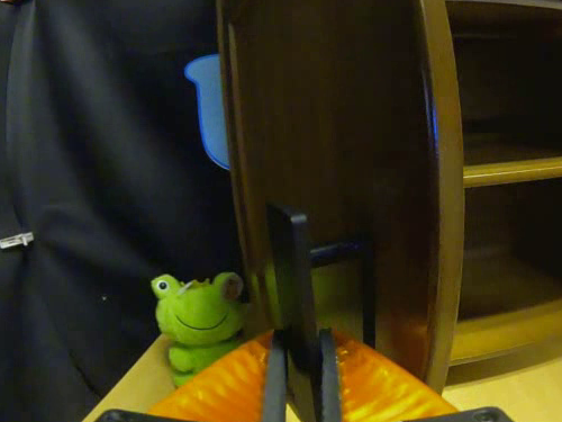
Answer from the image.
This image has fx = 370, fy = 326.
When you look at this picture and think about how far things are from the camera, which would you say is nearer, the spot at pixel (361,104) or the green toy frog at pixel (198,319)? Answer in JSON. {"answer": "spot at pixel (361,104)"}
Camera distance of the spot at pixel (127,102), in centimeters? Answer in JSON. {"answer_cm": 74.5}
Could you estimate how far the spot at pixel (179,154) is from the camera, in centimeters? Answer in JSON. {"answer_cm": 78.2}
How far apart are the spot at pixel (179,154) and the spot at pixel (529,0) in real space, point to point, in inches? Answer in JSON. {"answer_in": 29.1}
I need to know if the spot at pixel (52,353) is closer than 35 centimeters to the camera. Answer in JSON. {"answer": false}
